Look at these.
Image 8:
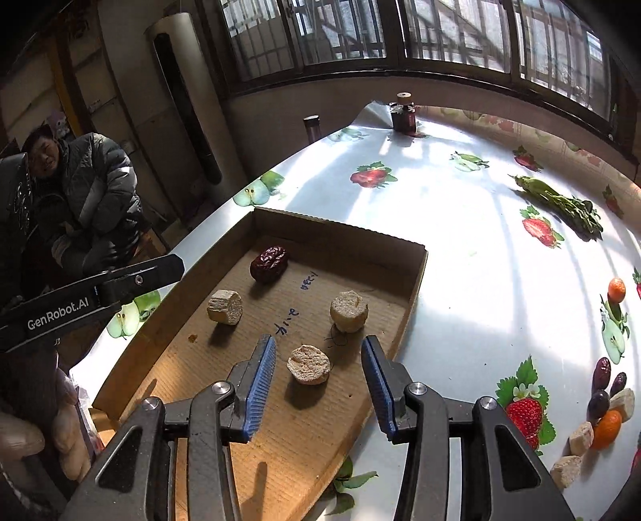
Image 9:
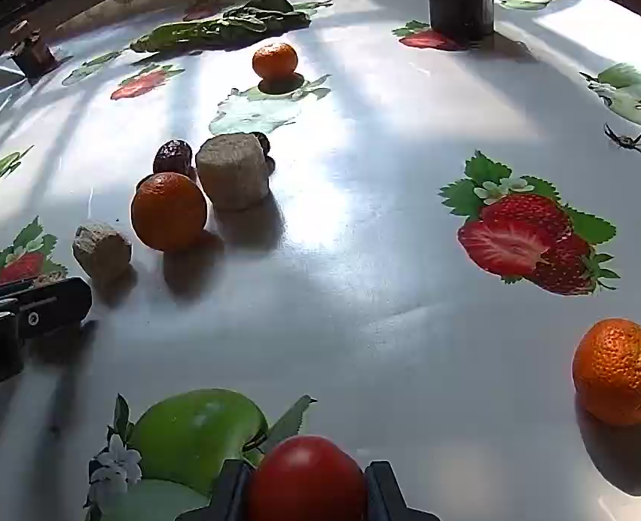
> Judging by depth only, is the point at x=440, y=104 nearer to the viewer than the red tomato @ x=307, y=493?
no
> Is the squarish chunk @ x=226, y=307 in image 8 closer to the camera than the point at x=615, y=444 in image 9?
no
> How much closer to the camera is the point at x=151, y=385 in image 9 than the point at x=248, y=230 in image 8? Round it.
0.12 m
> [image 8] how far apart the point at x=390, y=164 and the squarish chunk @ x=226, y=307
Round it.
0.34 m
